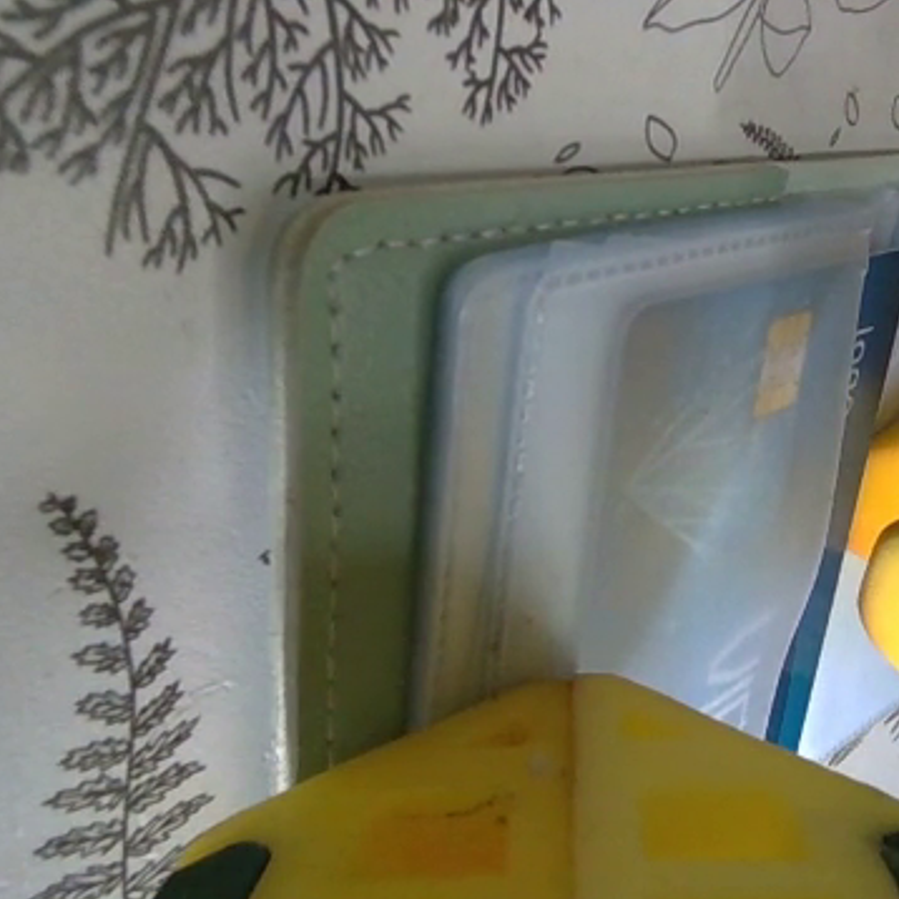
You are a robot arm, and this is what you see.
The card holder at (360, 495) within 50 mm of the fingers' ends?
Yes.
